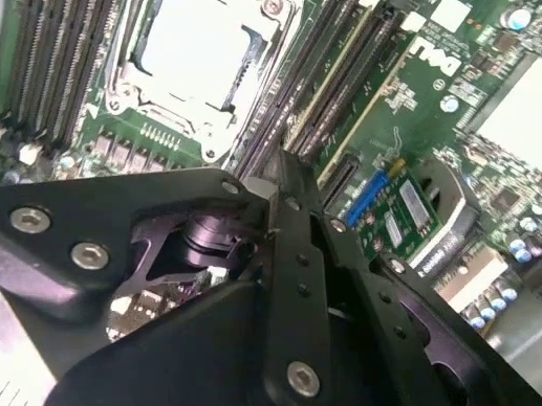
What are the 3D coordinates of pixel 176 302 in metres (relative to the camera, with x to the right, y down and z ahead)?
(-0.061, 0.064, 0.265)

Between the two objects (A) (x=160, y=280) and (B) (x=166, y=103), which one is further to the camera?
(B) (x=166, y=103)

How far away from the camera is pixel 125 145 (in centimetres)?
22.2

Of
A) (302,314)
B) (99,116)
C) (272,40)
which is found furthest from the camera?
(99,116)

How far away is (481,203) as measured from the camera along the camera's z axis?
23.2cm

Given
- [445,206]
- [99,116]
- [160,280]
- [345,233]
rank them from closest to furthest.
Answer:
[160,280]
[345,233]
[445,206]
[99,116]

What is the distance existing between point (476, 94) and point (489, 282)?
107 mm

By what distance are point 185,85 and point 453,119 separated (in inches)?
5.30

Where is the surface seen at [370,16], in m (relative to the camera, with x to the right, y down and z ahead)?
(0.044, -0.083, 0.184)

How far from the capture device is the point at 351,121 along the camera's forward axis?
210 mm

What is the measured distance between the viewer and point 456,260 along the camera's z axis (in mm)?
246

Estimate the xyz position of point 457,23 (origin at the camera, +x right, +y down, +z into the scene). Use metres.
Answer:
(0.084, -0.081, 0.187)

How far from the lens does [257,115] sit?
21.2 centimetres

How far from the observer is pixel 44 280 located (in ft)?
0.211

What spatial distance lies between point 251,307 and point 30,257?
40 millimetres

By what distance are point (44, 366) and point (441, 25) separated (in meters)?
0.199

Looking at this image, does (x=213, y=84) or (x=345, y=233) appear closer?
(x=345, y=233)

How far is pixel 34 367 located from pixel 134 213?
0.034 metres

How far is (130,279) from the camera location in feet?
0.300

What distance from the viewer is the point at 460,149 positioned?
0.710 ft

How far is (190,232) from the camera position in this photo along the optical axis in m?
0.110

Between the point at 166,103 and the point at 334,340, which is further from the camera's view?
the point at 166,103
